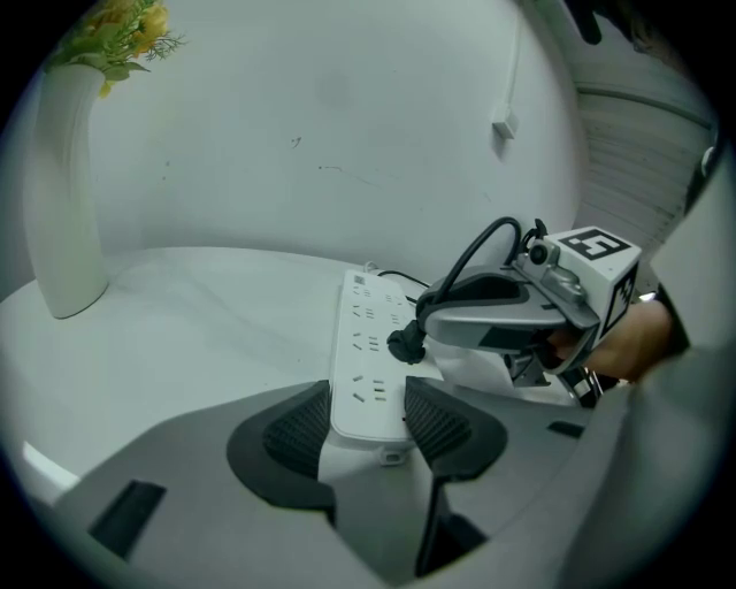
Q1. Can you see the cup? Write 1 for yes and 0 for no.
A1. 0

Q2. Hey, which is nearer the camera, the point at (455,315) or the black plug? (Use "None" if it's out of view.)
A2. The point at (455,315).

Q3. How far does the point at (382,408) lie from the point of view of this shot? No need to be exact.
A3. 0.11 m.

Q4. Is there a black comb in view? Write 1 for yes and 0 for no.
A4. 0

